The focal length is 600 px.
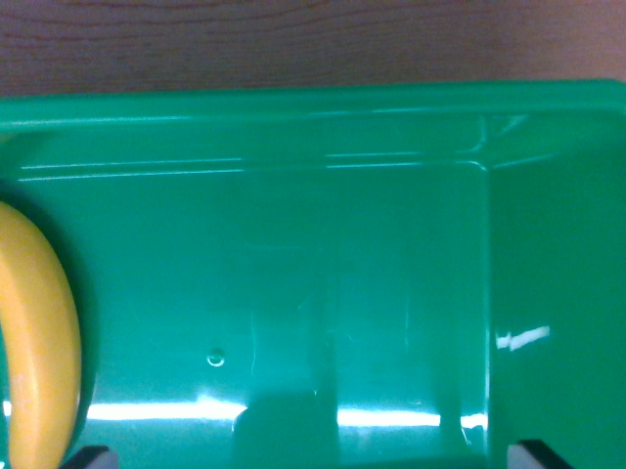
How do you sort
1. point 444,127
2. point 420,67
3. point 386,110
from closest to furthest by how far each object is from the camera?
point 386,110 → point 444,127 → point 420,67

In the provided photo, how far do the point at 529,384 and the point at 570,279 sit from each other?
0.08m

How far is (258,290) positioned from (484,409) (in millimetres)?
163

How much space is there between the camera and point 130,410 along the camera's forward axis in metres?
0.38

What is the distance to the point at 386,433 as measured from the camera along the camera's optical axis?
385 millimetres

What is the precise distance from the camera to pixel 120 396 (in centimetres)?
37.3

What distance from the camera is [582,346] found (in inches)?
11.16

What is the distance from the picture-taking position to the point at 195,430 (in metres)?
0.38

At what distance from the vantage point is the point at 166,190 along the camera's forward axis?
0.36m

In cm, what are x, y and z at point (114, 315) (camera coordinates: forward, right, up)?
(36.7, -12.3, -4.5)

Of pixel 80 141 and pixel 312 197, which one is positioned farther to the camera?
pixel 312 197

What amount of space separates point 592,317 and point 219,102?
0.19 meters

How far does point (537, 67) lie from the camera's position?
1.176ft

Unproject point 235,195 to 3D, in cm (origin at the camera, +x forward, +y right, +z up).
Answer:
(35.9, -4.9, 2.7)

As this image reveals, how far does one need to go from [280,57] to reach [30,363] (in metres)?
0.22

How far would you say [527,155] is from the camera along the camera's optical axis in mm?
317

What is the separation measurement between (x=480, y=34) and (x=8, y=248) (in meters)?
0.29

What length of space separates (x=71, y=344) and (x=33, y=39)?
0.17 m

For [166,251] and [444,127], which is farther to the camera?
[166,251]

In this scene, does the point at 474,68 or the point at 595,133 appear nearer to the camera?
the point at 595,133

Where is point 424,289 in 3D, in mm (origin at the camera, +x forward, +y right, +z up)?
(373, 67, -30)

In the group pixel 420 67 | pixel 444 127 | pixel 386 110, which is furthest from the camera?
pixel 420 67

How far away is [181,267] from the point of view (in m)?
0.36
